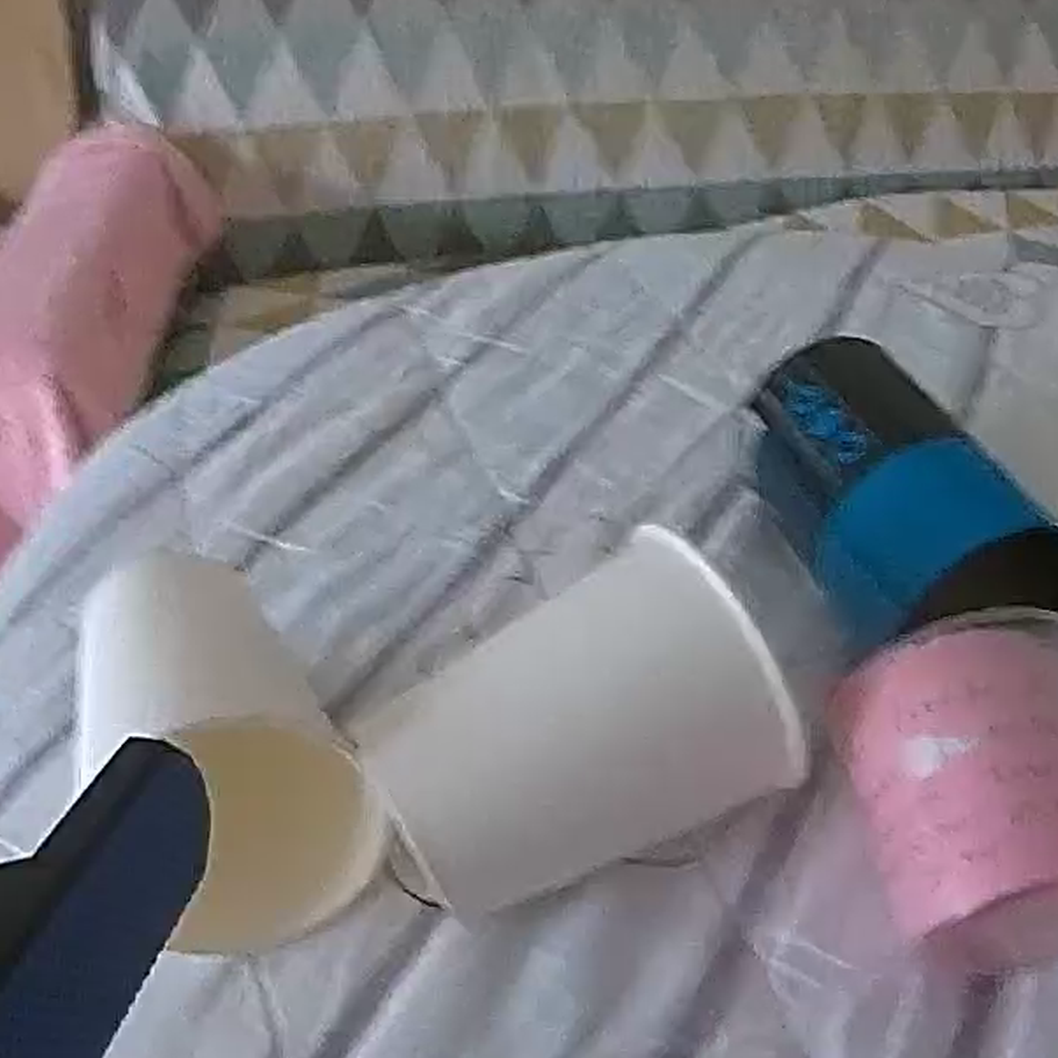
> If a robot mixed up left and right and fetched what it thought was the left one of the white paper cup @ (626, 709) and the pink cup @ (978, 740) in this image, which would it bring, the white paper cup @ (626, 709) or the pink cup @ (978, 740)?
the pink cup
> Which direction, left or right, must x grow across the image so that the white paper cup @ (626, 709) gets a larger x than the pink cup @ (978, 740)?
left
